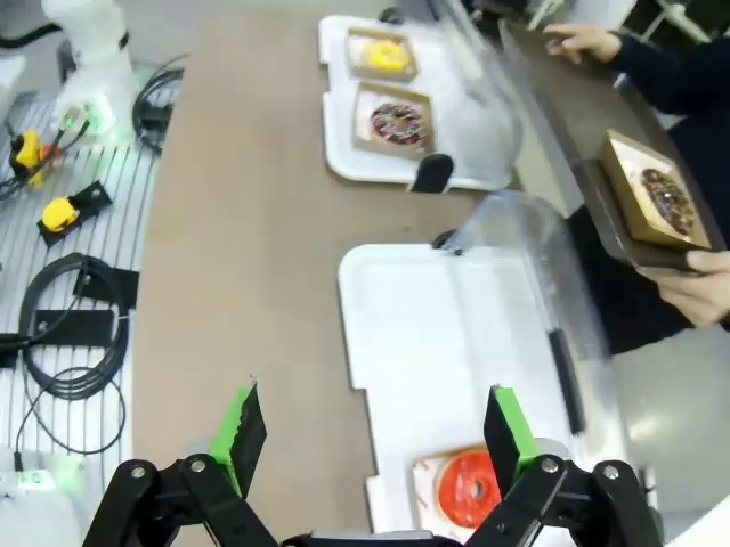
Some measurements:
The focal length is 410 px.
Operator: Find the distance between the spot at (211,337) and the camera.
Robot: Its depth is about 456 mm.
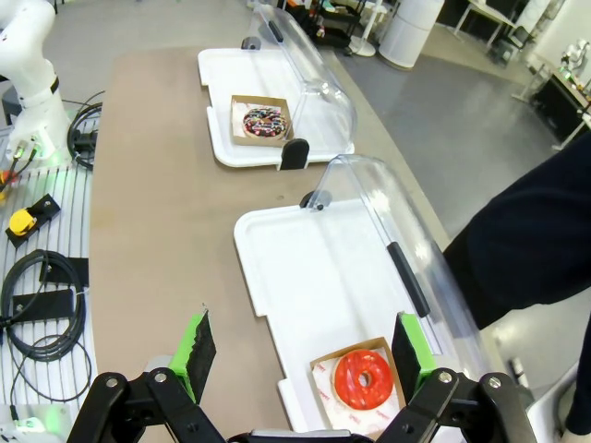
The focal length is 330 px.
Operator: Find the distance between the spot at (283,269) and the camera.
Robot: Its depth is about 546 mm.
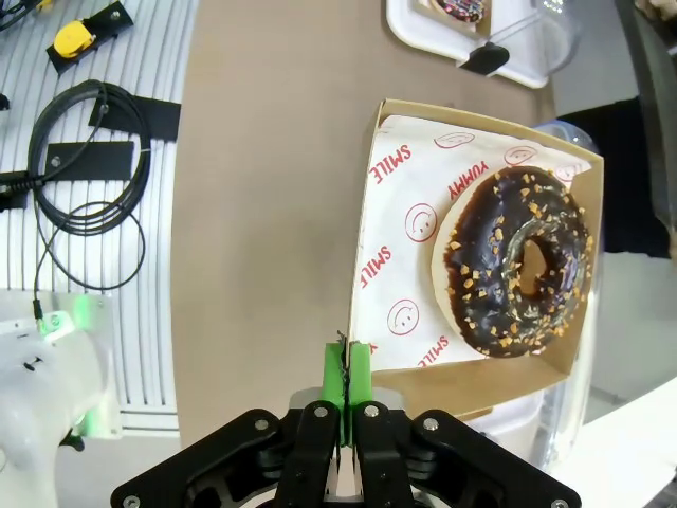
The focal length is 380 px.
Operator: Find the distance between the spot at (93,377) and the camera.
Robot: Its depth is about 460 mm.
